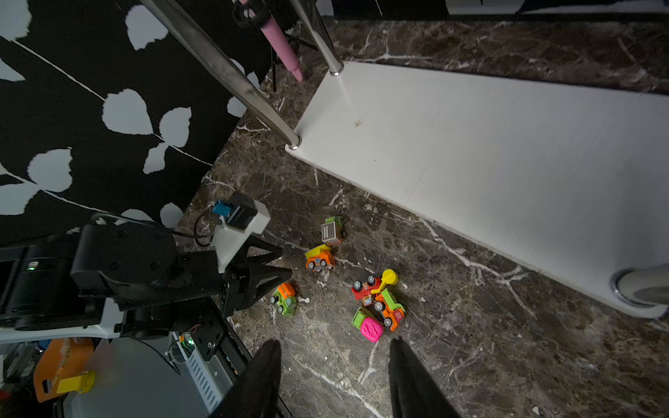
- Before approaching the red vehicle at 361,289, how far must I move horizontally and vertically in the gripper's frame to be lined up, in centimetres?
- 4.3 centimeters to the right; 16.4 centimeters down
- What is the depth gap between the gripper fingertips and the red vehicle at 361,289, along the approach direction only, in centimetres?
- 20.7 centimeters
